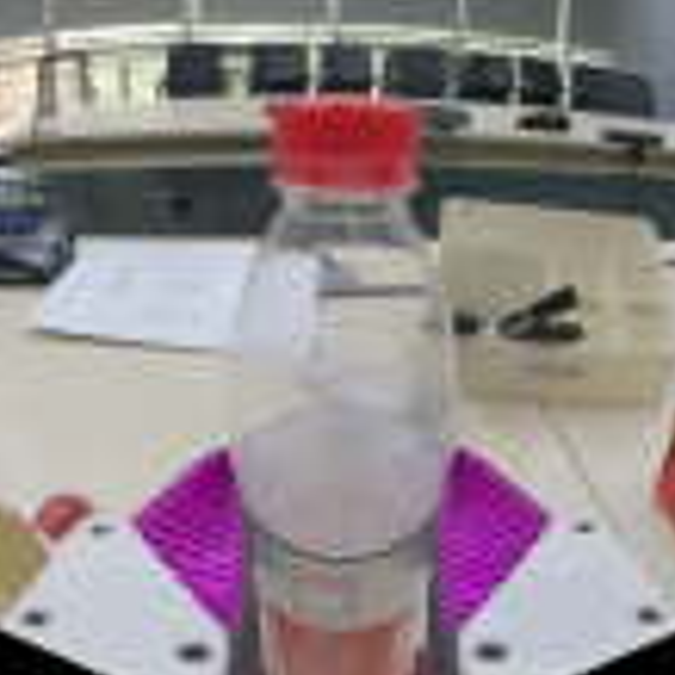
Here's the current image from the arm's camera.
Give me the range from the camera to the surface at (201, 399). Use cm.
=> about 42.7 cm
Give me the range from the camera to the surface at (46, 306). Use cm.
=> about 51.0 cm
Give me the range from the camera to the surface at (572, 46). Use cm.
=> about 514.8 cm
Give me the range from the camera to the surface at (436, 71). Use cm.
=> about 442.3 cm
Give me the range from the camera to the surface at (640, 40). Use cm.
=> about 329.6 cm
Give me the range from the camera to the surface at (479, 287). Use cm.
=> about 49.1 cm
